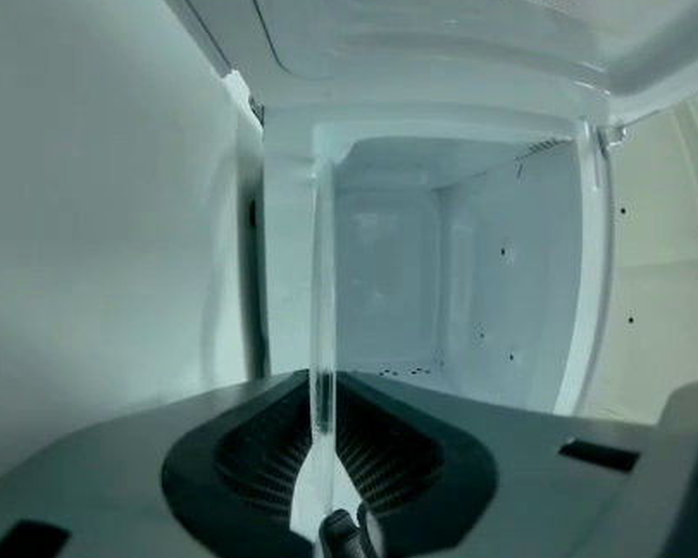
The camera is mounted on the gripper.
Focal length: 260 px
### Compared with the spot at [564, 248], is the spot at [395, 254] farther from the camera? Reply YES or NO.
YES.

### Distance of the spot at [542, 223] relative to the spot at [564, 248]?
Around 3.1 cm.

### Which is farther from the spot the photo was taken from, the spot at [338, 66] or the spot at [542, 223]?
The spot at [542, 223].

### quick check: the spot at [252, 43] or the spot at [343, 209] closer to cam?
The spot at [252, 43].

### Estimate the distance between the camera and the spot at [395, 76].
Around 8.6 cm.

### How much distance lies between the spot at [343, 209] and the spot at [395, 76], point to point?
Around 27.7 cm.

